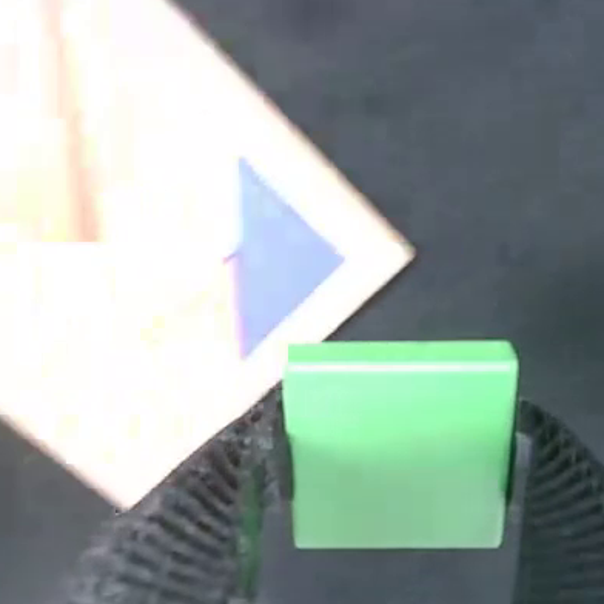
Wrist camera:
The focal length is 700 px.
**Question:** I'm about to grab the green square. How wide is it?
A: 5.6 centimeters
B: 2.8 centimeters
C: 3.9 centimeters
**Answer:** C

